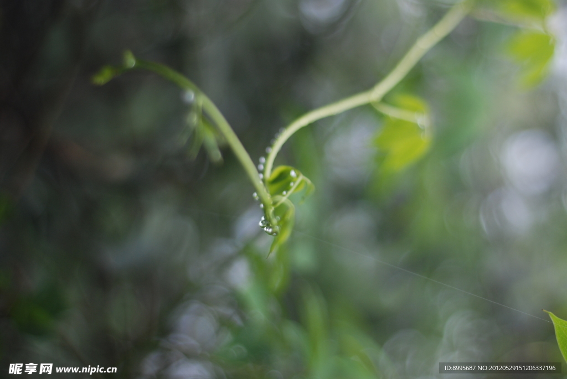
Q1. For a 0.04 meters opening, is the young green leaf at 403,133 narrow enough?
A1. Yes.

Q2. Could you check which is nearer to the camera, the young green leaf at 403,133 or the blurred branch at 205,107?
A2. Looks like the blurred branch.

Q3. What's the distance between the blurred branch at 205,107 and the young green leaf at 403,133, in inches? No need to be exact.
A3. approx 3 inches

